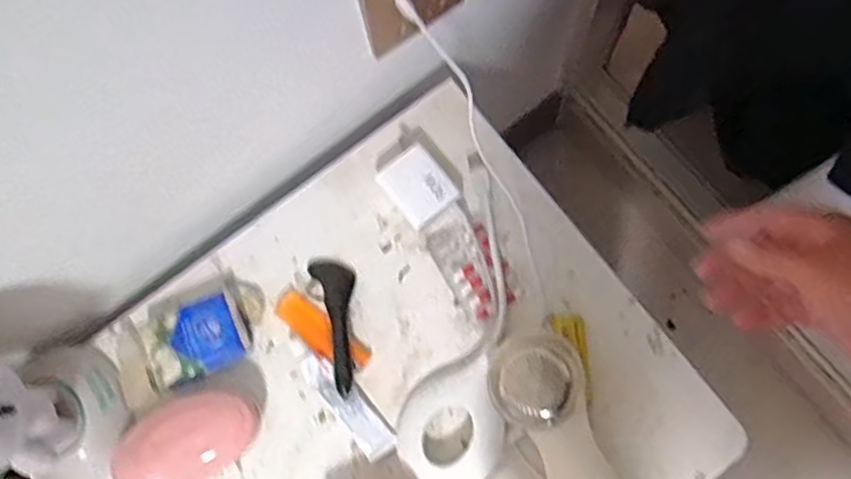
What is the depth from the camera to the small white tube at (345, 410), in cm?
54.5
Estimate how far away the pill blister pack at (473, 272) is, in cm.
55.8
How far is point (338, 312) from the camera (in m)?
0.543
